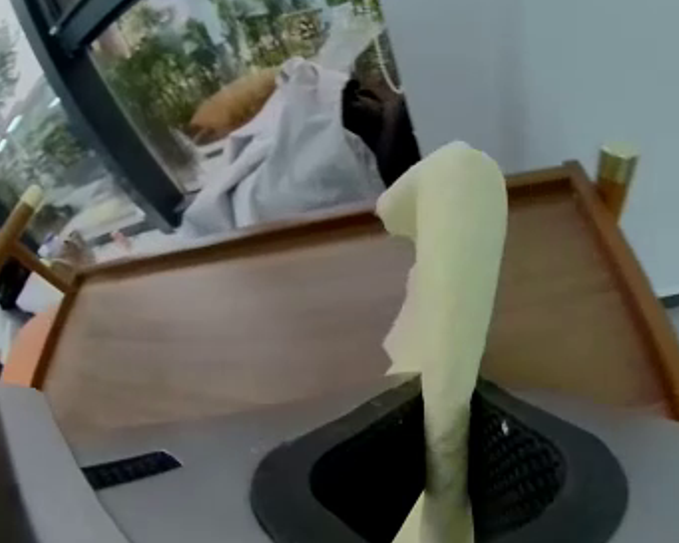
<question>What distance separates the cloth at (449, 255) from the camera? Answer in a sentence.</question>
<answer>Along the camera's viewing axis, the cloth at (449, 255) is 8.4 centimetres out.</answer>
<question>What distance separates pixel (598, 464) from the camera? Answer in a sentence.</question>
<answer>Along the camera's viewing axis, pixel (598, 464) is 4.2 centimetres out.</answer>
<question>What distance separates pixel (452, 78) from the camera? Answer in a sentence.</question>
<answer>Along the camera's viewing axis, pixel (452, 78) is 25.8 centimetres out.</answer>
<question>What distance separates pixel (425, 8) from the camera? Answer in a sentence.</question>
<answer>Along the camera's viewing axis, pixel (425, 8) is 21.2 centimetres out.</answer>
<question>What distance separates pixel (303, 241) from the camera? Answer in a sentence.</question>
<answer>Along the camera's viewing axis, pixel (303, 241) is 24.6 centimetres out.</answer>
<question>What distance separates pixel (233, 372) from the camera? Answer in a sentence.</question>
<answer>Along the camera's viewing axis, pixel (233, 372) is 21.3 centimetres out.</answer>
